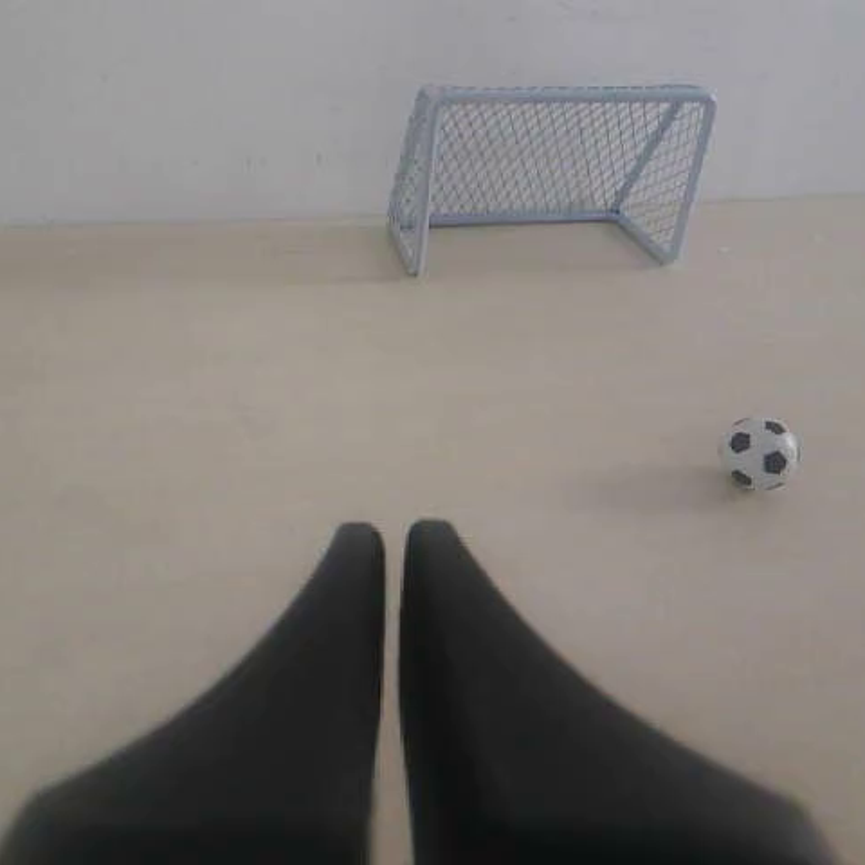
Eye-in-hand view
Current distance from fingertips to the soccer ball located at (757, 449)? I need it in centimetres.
approximately 34.8 cm
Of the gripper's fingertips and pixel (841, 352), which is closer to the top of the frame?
pixel (841, 352)
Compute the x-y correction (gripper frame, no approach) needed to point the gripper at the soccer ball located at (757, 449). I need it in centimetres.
right 16.9 cm and down 10.2 cm
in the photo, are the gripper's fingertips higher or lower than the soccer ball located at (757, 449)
lower
